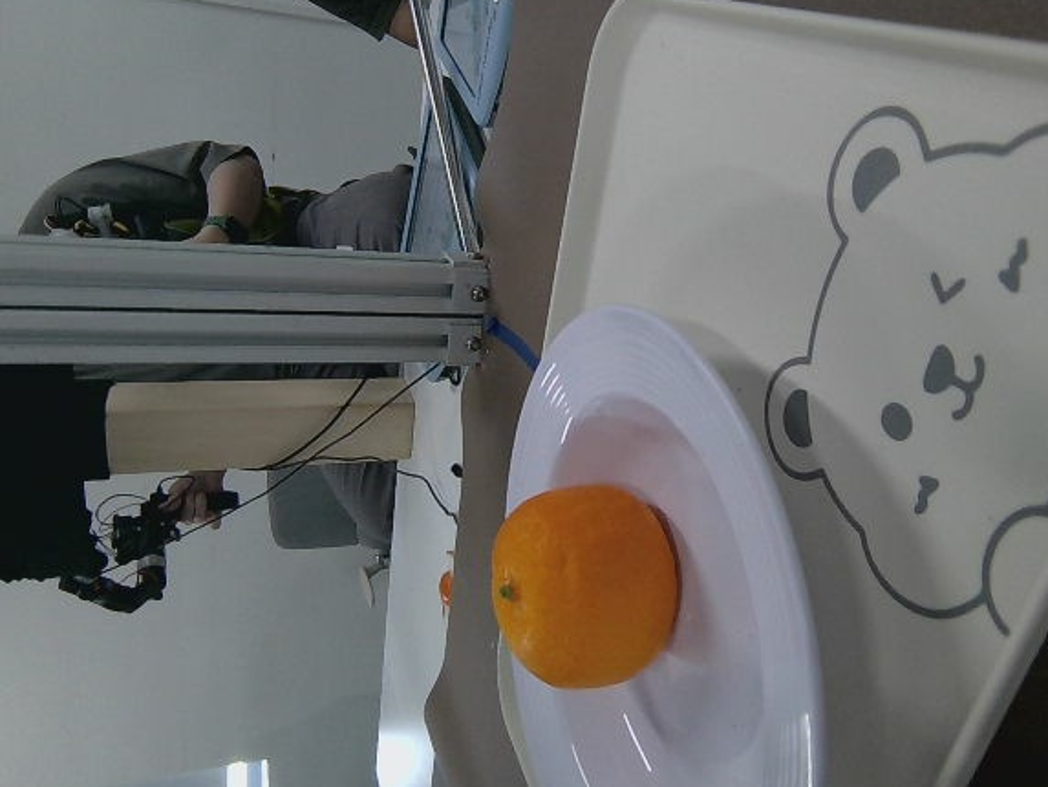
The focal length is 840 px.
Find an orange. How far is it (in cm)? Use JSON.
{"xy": [582, 557], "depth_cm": 29.1}
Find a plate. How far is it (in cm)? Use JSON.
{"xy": [705, 740], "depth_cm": 29.6}
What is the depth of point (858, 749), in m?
0.22
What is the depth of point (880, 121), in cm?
21.5
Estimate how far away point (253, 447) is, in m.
1.15
